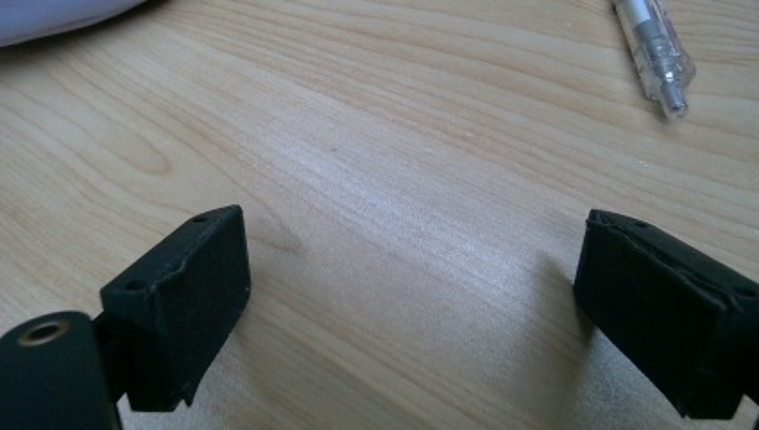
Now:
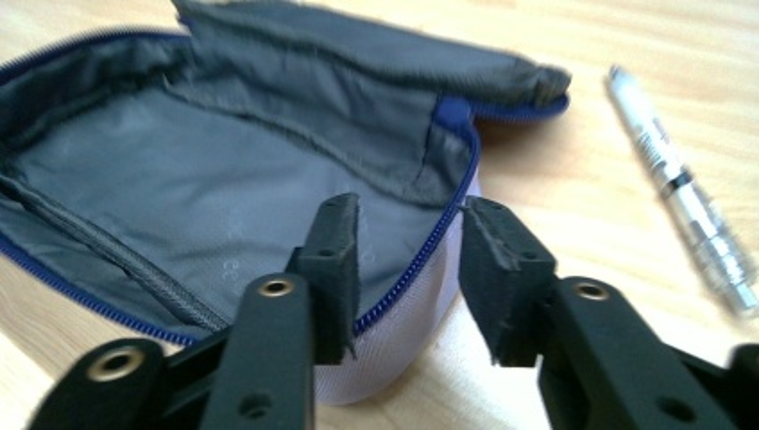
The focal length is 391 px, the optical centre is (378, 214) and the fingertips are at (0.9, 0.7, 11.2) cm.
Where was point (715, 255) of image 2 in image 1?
[653, 56]
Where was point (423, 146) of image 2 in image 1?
out of view
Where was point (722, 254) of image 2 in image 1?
[660, 53]
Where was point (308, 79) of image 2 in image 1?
out of view
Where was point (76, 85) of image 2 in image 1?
out of view
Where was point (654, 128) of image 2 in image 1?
out of view
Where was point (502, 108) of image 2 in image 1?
out of view
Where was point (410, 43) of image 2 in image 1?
out of view
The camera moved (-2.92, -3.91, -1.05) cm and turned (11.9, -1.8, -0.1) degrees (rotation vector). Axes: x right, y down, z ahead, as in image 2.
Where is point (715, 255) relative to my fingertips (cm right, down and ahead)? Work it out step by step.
Same point in image 1: (653, 56)
Lens distortion: small
With the camera's turn undone = (653, 56) rotated by (-11.9, 1.8, 0.1) degrees = (655, 142)
Shift in y = 142 - 255 = -113 px
Pixels from centre = 142 - 214 = -72 px
Depth = (focal length × move down - pixels from centre × move ahead) / shift = (391 × (-3.91) - (-72) × (-1.05)) / (-113) = (-1528.81 - 75.6) / (-113) = -1604.41 / (-113) = 14.2 cm
Right of the camera ≈ 12.4 cm
Down from the camera ≈ 1.5 cm
Offset = (right, down, depth) - fingertips = (12.4, 1.5, 14.2) - (0.9, 0.7, 11.2) = (11.5, 0.8, 3.0) cm
Would closing now pinch that exact spot? no
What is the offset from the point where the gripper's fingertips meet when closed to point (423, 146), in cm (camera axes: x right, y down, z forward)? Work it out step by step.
Same point in image 1: out of view, so can't triangulate
Estimated depth ≈ 16.5 cm
Right of the camera = (x - centre x) × depth / focal length = (423 - 378) × 16.5 / 391 = 1.9 cm
Down from the camera = (y - centre y) × depth / focal length = (146 - 214) × 16.5 / 391 = -2.9 cm
Offset = (right, down, depth) - fingertips = (1.9, -2.9, 16.5) - (0.9, 0.7, 11.2) = (1.0, -3.6, 5.3) cm
Would closing now pinch that exact spot? no
